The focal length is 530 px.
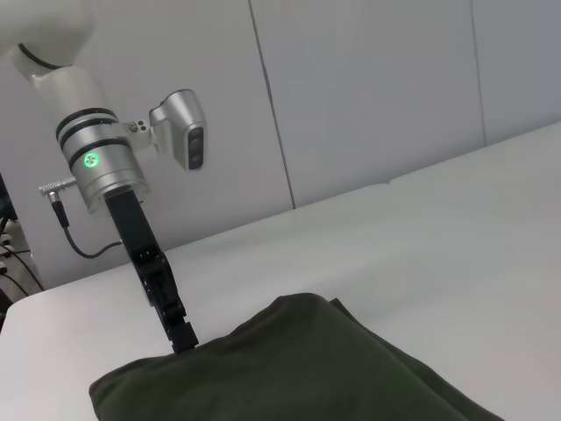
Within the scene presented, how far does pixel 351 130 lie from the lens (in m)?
0.894

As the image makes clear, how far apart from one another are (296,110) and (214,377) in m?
0.529

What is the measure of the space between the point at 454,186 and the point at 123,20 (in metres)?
0.531

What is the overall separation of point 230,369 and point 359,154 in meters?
0.555

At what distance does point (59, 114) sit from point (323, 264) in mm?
328

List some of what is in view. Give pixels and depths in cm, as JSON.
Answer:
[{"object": "round green lit sign", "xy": [90, 160], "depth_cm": 41.2}]

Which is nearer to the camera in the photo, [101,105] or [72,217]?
[101,105]

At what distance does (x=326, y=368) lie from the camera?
0.407 meters

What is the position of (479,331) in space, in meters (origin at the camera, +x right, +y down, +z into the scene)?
(0.151, 0.093, 0.418)

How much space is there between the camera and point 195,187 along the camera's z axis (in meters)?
0.832

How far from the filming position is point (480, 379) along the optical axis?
36.4cm

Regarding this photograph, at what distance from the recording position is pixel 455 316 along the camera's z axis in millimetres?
449

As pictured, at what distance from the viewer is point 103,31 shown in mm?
743

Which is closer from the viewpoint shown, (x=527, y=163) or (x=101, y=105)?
(x=101, y=105)

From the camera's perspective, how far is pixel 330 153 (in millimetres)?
892

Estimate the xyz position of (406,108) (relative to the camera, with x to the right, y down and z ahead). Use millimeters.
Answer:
(208, -179, 918)

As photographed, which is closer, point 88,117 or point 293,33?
point 88,117

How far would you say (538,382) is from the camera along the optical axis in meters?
0.348
